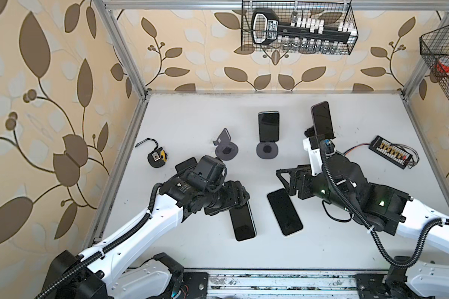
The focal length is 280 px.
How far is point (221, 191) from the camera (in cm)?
71.4
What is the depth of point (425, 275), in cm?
59.8
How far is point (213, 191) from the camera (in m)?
0.66
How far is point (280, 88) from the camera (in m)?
1.26
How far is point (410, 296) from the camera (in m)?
0.65
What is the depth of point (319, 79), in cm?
121.5
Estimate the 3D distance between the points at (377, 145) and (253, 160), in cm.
46.1
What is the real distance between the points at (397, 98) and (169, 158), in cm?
98.9
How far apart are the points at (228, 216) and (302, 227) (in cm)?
23.3
